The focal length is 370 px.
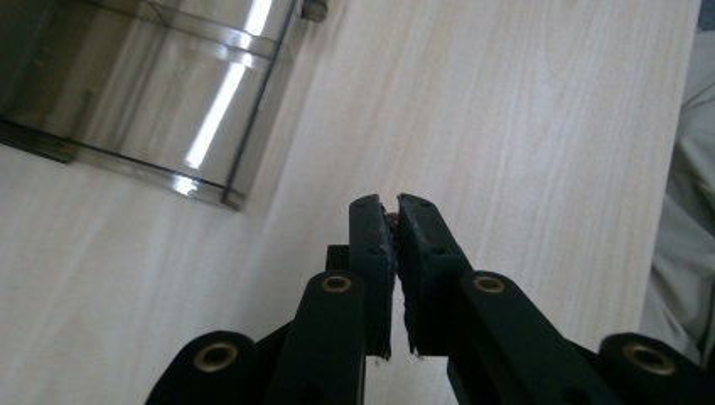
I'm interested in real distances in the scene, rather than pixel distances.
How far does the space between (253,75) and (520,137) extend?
138 mm

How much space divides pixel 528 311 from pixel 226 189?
4.65 inches

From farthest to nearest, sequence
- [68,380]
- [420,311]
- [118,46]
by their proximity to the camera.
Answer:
[118,46], [68,380], [420,311]

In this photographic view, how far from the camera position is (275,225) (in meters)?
0.175

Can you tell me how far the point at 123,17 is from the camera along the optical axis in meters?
0.186

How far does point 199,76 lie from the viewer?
0.184 meters

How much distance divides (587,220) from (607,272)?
2.7 cm

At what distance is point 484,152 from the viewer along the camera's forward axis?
0.600 ft

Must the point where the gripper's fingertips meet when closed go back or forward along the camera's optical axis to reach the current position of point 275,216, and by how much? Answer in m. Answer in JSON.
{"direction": "forward", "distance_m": 0.062}

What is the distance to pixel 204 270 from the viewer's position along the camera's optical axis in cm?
17.1

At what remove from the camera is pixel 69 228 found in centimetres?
17.1

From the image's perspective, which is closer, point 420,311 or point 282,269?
point 420,311

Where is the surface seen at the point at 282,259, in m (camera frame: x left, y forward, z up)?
(0.035, 0.173, -0.026)

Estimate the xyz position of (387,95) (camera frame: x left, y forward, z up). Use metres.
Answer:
(-0.015, 0.185, 0.054)

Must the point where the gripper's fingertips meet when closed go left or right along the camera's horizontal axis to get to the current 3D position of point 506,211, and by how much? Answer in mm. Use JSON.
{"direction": "right", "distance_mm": 63}

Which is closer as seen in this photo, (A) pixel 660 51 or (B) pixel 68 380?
(B) pixel 68 380

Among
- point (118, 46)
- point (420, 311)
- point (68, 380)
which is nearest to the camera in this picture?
point (420, 311)

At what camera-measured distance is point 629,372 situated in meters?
0.053

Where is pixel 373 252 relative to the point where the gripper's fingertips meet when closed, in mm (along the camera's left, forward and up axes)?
(6, -32, -4)

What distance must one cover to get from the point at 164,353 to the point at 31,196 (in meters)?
0.099

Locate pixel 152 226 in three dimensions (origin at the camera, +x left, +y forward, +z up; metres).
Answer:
(0.097, 0.173, -0.011)

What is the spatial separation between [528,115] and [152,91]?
0.624ft

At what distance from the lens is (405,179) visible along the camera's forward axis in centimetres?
18.0

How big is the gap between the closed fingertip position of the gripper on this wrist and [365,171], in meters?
0.070

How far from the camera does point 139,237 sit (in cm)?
17.2

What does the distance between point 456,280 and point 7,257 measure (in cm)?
20.5

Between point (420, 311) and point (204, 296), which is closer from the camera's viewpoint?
point (420, 311)
